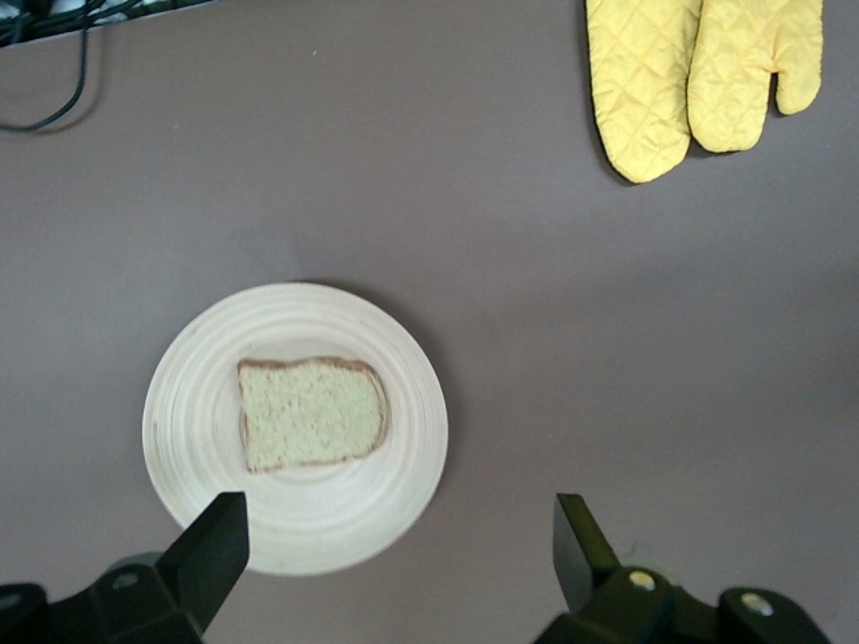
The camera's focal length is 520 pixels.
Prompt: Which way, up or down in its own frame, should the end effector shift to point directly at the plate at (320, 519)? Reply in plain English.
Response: Go down.

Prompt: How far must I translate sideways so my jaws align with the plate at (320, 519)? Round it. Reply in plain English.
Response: Probably 4 inches left.

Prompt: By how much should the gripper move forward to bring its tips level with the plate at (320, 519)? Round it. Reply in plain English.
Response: 15 inches or so.

